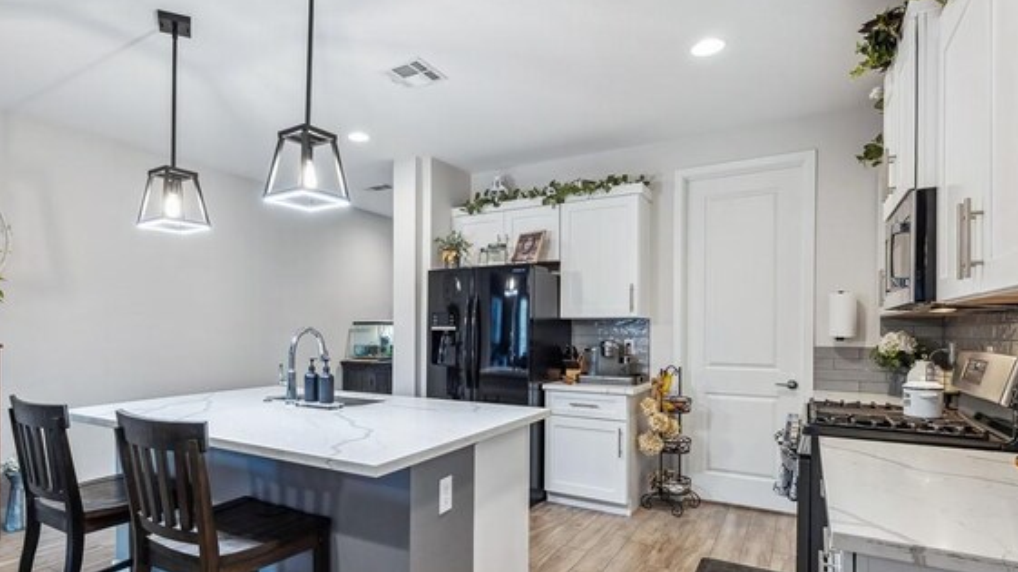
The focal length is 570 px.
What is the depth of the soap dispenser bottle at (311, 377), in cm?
291.0
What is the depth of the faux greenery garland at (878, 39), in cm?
223.4
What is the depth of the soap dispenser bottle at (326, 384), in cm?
287.7
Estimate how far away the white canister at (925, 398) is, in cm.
222.1
